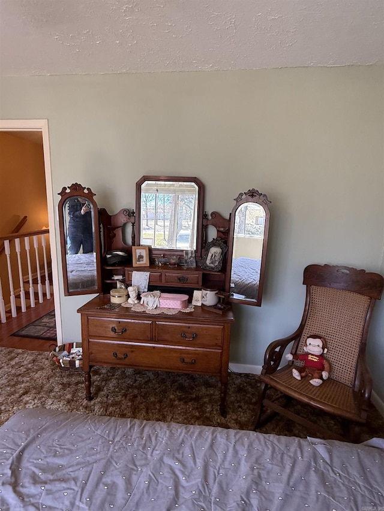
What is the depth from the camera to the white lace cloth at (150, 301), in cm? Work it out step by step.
Opposite edges: (140, 300), (159, 300)
Actual size across the line of sight: about 14.1 cm
Size in pixels = 159 - 140 = 19 px
Focal length: about 270 px
Depth = focal length * actual size / size in pixels = 270 * 14.1 / 19 = 200.4 cm
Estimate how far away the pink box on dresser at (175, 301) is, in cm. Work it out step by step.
Opposite edges: (159, 300), (188, 302)
Actual size across the line of sight: about 21.8 cm
Size in pixels = sqrt((188 - 159)^2 + (302 - 300)^2) = 29 px
Depth = focal length * actual size / size in pixels = 270 * 21.8 / 29 = 203.0 cm
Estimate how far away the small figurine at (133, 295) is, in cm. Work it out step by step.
Opposite edges: (133, 286), (133, 304)
Actual size across the line of sight: about 14.1 cm
Size in pixels = 304 - 286 = 18 px
Depth = focal length * actual size / size in pixels = 270 * 14.1 / 18 = 211.5 cm
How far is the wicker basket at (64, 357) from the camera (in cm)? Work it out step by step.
Opposite edges: (49, 355), (82, 355)
Actual size across the line of sight: about 29.3 cm
Size in pixels = 82 - 49 = 33 px
Depth = focal length * actual size / size in pixels = 270 * 29.3 / 33 = 239.7 cm
